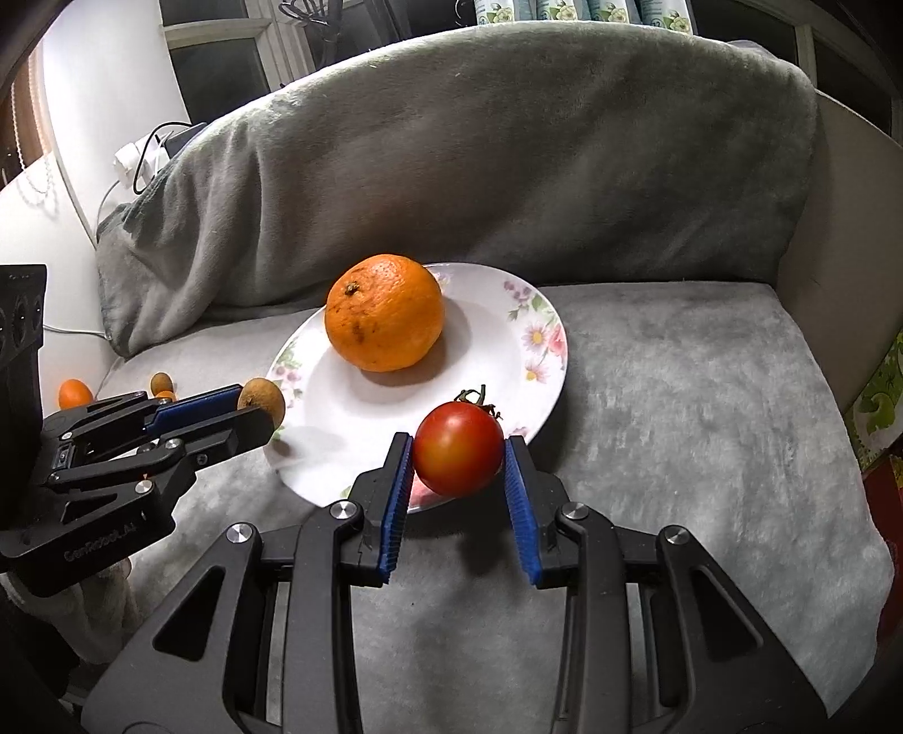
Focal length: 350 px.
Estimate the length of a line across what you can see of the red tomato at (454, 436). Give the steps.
Physical size ≈ 3.2 cm
Opposite edges: (439, 406), (480, 489)
Size in pixels = sqrt((480 - 439)^2 + (489 - 406)^2) = 93 px
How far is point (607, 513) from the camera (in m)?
0.133
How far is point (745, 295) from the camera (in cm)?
19.7
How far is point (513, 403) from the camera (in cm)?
16.6
